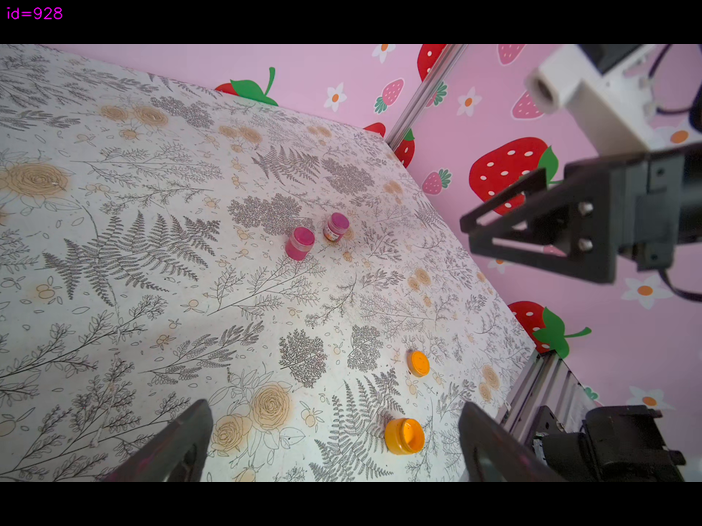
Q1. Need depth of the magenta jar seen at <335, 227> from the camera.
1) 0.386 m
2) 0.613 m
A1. 1

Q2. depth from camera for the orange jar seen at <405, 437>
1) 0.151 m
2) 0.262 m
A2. 2

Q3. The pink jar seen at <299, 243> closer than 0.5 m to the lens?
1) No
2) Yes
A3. 2

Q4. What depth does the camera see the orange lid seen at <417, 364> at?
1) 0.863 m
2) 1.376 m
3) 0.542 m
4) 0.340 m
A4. 4

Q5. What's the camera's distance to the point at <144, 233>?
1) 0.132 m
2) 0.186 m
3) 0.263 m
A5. 3

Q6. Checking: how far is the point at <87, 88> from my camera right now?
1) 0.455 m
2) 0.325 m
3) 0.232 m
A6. 2

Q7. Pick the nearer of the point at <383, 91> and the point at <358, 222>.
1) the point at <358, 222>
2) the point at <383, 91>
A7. 1

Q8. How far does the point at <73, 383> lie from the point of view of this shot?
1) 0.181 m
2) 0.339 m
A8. 1

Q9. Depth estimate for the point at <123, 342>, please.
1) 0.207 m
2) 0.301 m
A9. 1

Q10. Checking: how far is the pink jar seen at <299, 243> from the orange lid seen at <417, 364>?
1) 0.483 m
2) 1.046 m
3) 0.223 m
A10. 3

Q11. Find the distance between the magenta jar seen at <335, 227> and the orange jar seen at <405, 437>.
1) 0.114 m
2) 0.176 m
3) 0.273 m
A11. 3

